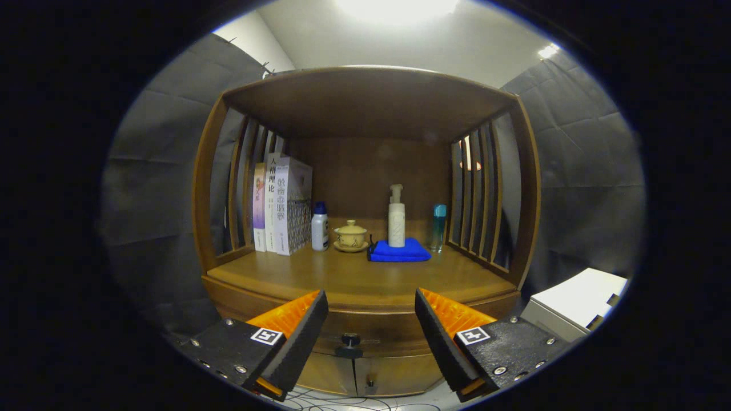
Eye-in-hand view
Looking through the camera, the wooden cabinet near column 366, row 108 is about 33.4 centimeters away.
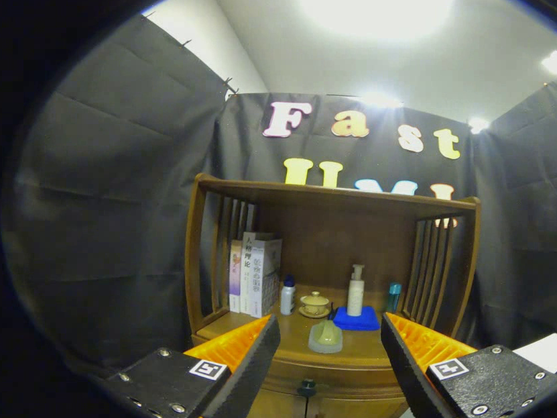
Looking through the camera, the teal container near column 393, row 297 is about 51.1 centimeters away.
